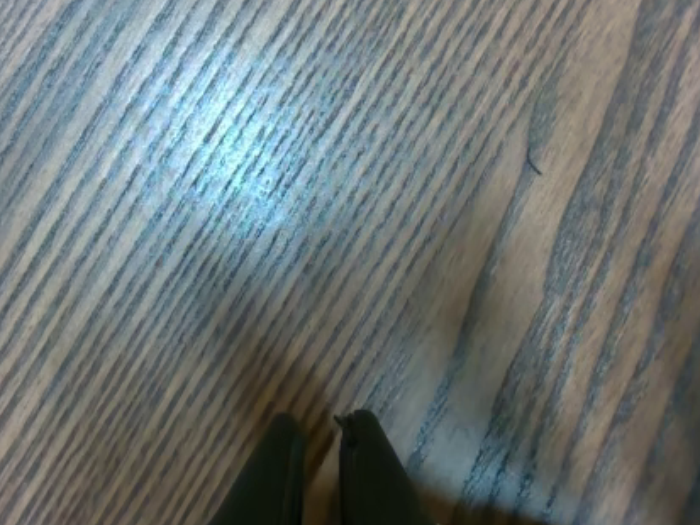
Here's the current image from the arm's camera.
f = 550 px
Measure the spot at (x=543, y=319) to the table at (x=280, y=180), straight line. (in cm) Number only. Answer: 5.8
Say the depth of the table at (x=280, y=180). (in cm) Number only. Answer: 10.7
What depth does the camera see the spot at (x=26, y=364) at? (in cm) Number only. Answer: 10.4
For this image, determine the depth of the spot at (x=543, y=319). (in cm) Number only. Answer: 11.1
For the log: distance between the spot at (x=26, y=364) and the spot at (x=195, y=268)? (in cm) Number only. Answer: 3.8
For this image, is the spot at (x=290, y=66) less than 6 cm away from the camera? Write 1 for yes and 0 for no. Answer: 0
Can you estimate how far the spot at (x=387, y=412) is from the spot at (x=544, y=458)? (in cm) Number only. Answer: 3.2
